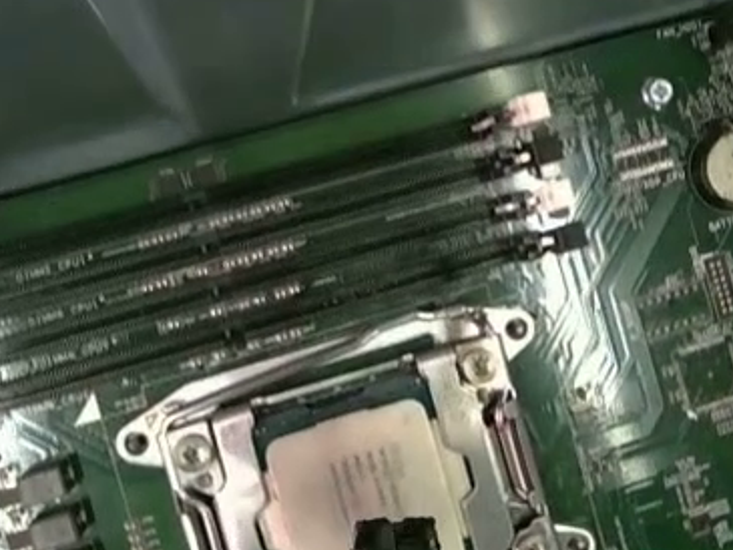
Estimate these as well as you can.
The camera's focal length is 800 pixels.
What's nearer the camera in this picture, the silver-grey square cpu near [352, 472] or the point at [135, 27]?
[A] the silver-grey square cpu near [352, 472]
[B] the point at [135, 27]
[B]
